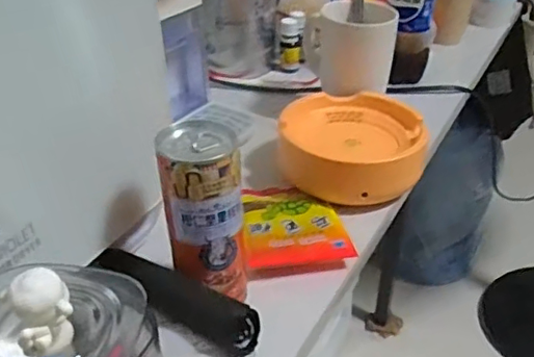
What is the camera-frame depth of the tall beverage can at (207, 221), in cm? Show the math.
Edges: (201, 119), (214, 290)
Physical size across the view ≈ 11.7 cm
Size in the image = √((214 - 201)² + (290 - 119)²) = 171 px
Focal length ≈ 590 px
Distance = focal length · physical size / size in the image = 590 · 11.7 / 171 = 40.4 cm
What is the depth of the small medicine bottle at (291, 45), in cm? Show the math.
Edges: (292, 13), (290, 71)
Physical size across the view ≈ 7.4 cm
Size in the image = √((292 - 290)² + (71 - 13)²) = 58 px
Distance = focal length · physical size / size in the image = 590 · 7.4 / 58 = 75.3 cm
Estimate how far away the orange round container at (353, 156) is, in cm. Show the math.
Edges: (277, 148), (428, 148)
Physical size across the view ≈ 14.4 cm
Size in the image = 428 - 277 = 151 px
Distance = focal length · physical size / size in the image = 590 · 14.4 / 151 = 56.3 cm
